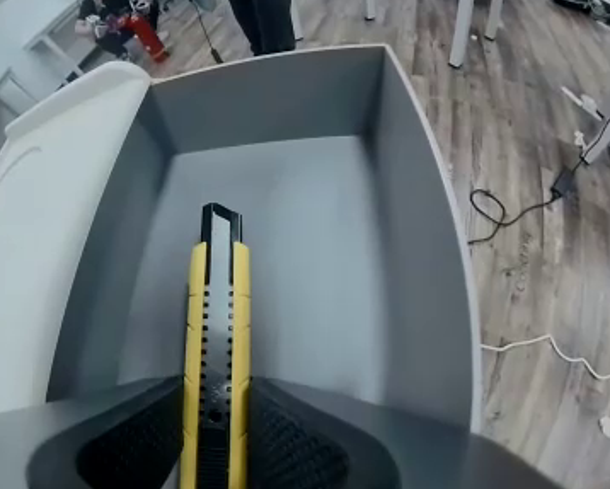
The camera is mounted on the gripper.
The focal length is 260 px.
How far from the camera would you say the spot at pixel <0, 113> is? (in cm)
It's roughly 124 centimeters from the lens.
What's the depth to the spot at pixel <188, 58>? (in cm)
Its depth is about 147 centimeters.
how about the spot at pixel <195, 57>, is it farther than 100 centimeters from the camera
Yes.
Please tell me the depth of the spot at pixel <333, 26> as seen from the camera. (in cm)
Roughly 135 centimeters.
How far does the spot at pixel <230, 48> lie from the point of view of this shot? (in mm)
1428 millimeters, roughly.
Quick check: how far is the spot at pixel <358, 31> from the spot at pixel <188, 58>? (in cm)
Straight line: 113 centimeters.
